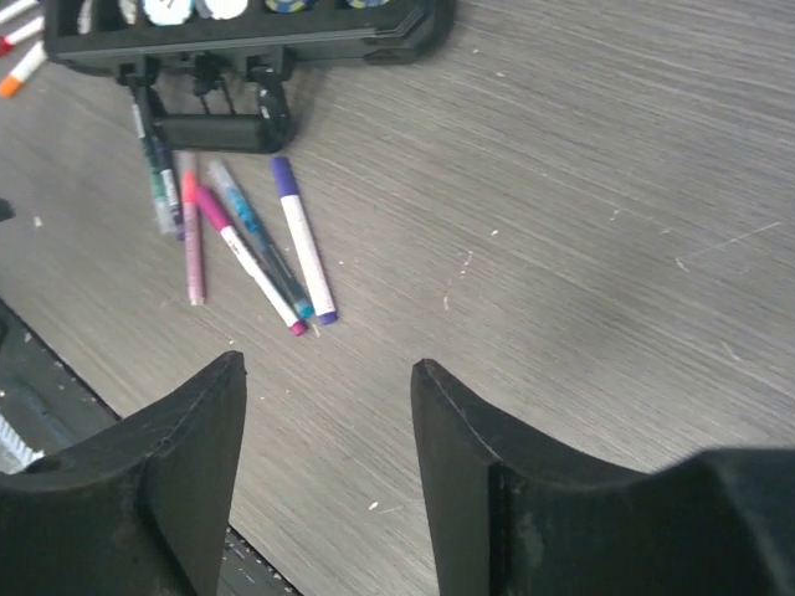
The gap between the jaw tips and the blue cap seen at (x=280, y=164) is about 25.6 cm.
